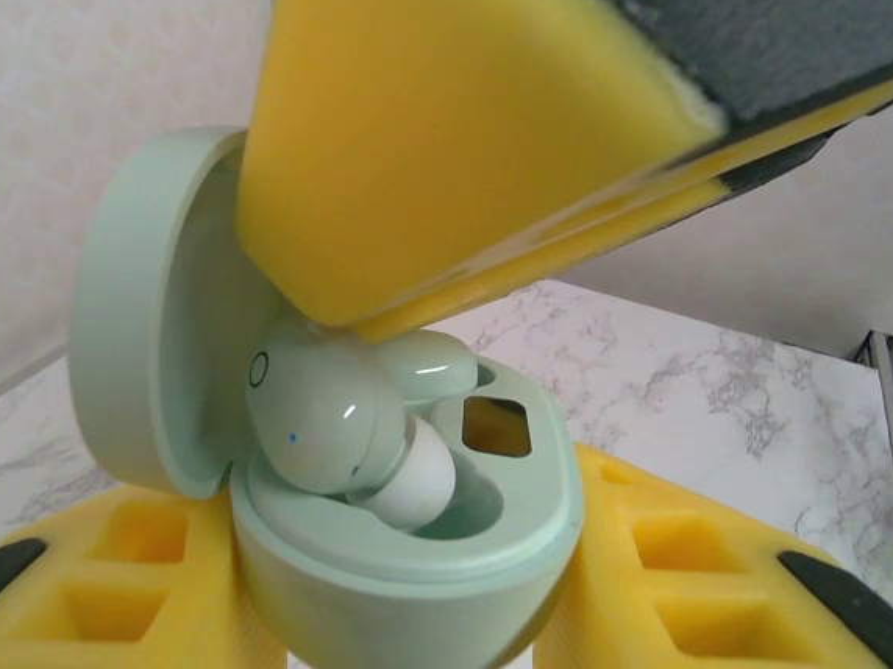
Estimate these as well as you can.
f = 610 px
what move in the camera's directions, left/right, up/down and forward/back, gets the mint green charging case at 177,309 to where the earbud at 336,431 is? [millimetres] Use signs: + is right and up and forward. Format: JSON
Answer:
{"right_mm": 17, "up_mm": -12, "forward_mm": -2}
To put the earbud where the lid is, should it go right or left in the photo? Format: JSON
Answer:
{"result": "left"}
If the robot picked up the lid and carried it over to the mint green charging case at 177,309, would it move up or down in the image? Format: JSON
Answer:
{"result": "up"}
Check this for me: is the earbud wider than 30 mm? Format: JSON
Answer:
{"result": false}
